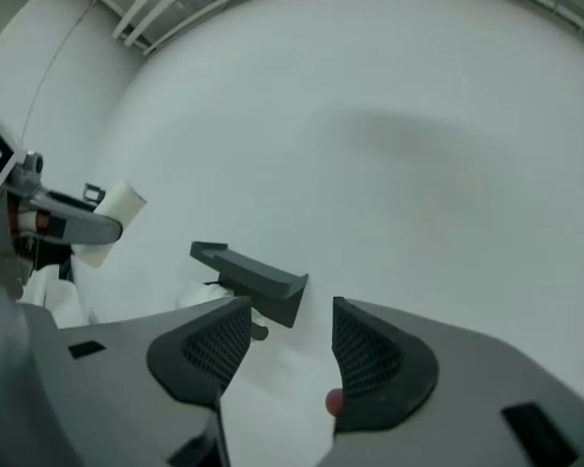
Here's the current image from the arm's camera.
Question: In this picture, how far from the camera is the point at (x=259, y=224)?
Answer: 311 millimetres

Question: Find the distance between the point at (x=433, y=203) and the camera.
Answer: 214 millimetres

Question: Say which is nearer to the lens: the point at (x=409, y=155) or the point at (x=207, y=155).
Answer: The point at (x=409, y=155)

Question: Let me know the depth of the point at (x=160, y=112).
Answer: 534 millimetres

Question: Kindly provide the distance between the point at (x=409, y=155) and the point at (x=259, y=224).
Answer: 272 millimetres

Question: Please estimate how far the point at (x=207, y=155) lies from the point at (x=376, y=233).
Answer: 400 millimetres

Question: Could you check if the point at (x=429, y=103) is closer to the camera than 500 millimetres?
Answer: Yes

Question: How far are the point at (x=433, y=203) and the point at (x=160, y=112) from each other?
Answer: 935 millimetres

